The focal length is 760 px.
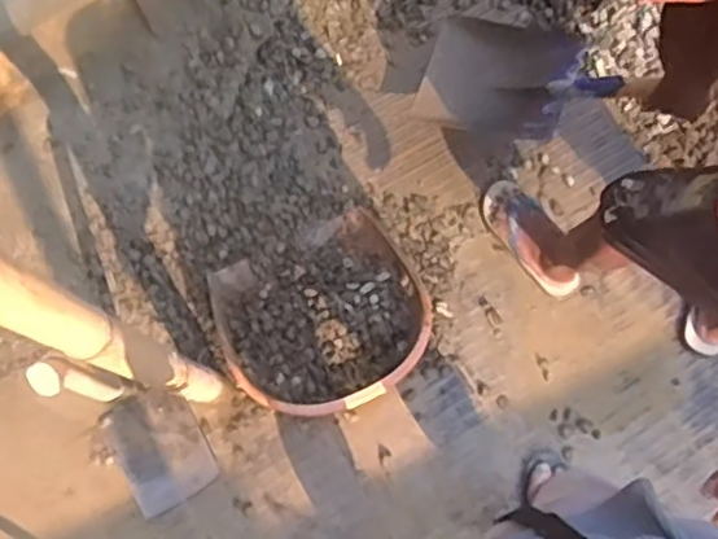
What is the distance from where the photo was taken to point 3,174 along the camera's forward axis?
1.479 m

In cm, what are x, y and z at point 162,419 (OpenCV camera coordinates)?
(-37.8, 28.8, 145.5)

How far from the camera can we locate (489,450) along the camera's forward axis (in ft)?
4.864

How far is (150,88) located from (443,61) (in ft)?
1.991

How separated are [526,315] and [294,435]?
1.744 feet

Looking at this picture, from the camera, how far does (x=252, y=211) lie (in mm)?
1526

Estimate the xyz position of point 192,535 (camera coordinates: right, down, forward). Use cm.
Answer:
(-31.0, 49.6, 140.6)

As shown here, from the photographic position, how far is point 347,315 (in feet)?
4.748

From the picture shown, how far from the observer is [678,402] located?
151.4 centimetres

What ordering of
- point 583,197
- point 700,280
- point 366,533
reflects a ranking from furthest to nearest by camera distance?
point 583,197
point 366,533
point 700,280

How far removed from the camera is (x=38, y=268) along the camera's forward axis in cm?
151.7

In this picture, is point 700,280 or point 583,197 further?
point 583,197

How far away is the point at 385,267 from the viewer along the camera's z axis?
1.520 metres

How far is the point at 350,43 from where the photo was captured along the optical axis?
1667 millimetres

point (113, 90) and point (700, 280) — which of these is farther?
point (113, 90)

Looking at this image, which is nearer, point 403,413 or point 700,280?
point 700,280

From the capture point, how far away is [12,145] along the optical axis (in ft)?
4.866

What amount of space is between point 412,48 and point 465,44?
17.8 cm

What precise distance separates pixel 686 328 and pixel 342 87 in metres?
0.887

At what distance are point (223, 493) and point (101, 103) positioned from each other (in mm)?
805

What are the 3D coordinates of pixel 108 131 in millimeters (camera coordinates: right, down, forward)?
(-503, -277, 1516)

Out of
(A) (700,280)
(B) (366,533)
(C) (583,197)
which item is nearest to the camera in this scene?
(A) (700,280)

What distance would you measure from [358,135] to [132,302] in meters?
0.591
